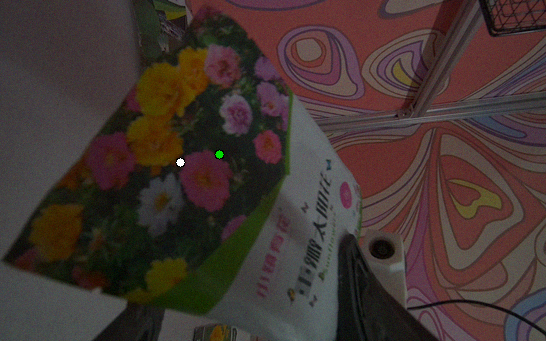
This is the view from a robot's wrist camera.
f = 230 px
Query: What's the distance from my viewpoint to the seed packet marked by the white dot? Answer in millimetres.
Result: 75
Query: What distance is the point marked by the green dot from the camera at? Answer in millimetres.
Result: 85
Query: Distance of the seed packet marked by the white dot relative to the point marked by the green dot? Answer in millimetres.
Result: 15
